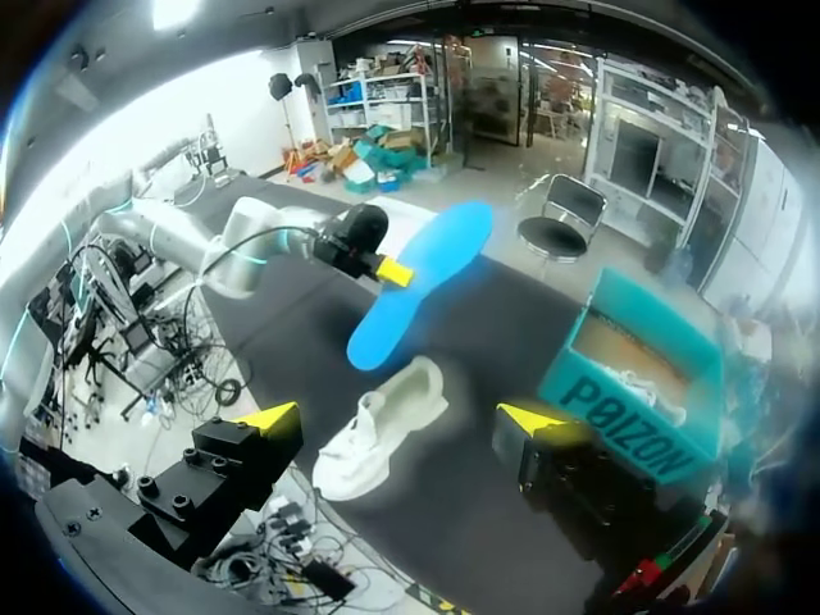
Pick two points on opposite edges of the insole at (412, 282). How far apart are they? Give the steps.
Real span: about 26.0 cm
Edges: (348, 357), (483, 202)
Span in pixels = sqrt((483 - 348)^2 + (357 - 202)^2) = 206 px
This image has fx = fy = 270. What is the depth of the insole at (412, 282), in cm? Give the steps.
Distance = focal length * real span / span in pixels = 270 * 26.0 / 206 = 34.1 cm
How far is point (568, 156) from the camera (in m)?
3.65
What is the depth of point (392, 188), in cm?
294.8
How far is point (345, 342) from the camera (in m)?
0.60
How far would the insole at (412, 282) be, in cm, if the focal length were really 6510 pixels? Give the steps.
Distance = focal length * real span / span in pixels = 6510 * 26.0 / 206 = 821.7 cm
